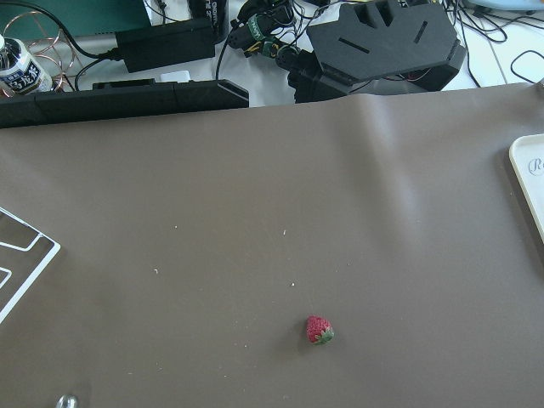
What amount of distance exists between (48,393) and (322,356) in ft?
1.06

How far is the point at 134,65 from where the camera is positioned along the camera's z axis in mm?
711

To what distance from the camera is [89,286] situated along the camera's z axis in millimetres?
499

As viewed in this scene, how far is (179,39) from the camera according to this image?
696mm

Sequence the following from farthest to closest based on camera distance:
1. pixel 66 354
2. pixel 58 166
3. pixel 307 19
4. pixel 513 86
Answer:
pixel 307 19 → pixel 513 86 → pixel 58 166 → pixel 66 354

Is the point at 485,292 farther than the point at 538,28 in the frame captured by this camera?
No

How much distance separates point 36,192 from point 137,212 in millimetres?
139

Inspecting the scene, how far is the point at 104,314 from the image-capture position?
0.49 metres

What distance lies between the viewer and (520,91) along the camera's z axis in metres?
0.65

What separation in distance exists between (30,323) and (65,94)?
0.983ft

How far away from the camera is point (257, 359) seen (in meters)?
0.48

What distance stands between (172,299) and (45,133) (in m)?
0.31

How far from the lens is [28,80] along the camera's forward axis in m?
0.54

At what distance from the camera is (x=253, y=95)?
730 mm

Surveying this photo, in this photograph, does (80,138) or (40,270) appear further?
(80,138)

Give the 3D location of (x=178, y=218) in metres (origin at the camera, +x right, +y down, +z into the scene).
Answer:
(-0.127, 0.017, 0.538)

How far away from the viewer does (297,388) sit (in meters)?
0.48

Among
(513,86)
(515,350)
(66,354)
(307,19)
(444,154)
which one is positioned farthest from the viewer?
(307,19)

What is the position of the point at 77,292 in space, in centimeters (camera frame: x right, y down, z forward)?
(-24.5, 10.9, 49.6)

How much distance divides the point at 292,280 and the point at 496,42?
693 mm

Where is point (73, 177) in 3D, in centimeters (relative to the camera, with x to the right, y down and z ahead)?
(-27.6, -4.0, 54.7)

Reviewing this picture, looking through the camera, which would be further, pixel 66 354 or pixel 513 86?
pixel 513 86

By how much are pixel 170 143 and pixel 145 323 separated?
9.93 inches
